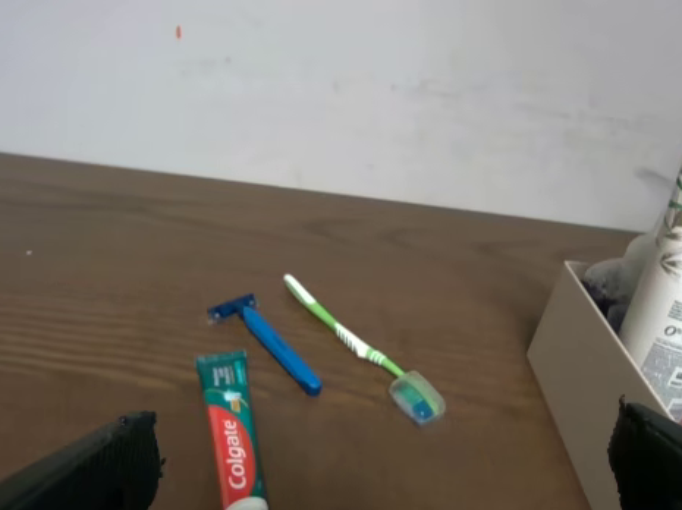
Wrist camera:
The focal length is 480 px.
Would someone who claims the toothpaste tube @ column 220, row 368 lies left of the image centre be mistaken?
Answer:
No
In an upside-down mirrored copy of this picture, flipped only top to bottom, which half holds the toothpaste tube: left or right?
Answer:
Left
